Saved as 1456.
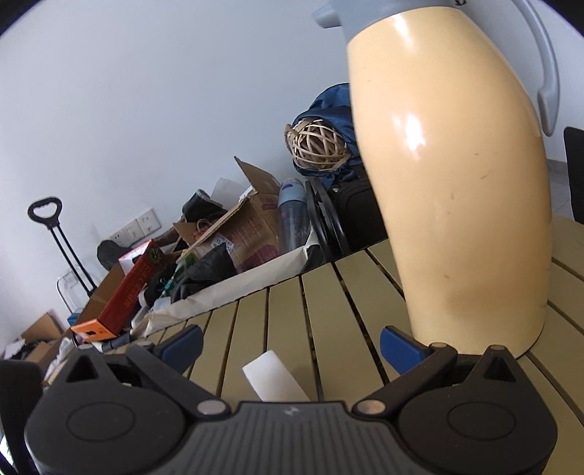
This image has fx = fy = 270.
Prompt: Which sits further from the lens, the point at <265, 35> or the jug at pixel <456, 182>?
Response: point at <265, 35>

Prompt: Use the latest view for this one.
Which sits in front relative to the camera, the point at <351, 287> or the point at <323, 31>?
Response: point at <351, 287>

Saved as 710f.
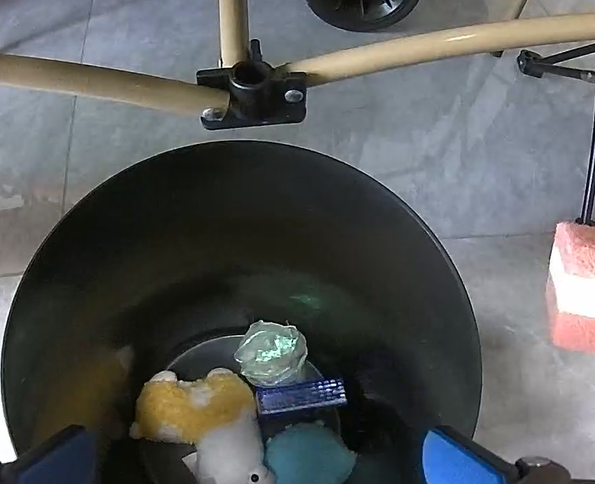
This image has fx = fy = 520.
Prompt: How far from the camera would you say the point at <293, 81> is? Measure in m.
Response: 0.229

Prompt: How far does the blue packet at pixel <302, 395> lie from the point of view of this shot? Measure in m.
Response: 0.423

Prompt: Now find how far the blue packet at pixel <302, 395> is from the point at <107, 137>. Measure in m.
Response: 0.393

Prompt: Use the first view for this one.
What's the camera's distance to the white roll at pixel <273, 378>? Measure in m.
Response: 0.195

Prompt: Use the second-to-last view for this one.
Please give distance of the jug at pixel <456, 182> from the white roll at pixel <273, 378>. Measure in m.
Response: 0.180

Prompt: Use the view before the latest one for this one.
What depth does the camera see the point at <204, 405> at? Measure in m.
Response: 0.056

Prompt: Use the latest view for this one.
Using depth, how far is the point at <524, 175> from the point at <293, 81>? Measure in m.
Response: 0.513

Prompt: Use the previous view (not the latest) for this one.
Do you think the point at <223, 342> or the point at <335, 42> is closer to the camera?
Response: point at <223, 342>

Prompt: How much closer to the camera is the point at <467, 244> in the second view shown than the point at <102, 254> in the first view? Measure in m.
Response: 0.346

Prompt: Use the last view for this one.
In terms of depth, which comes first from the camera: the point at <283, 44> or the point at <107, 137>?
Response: point at <107, 137>

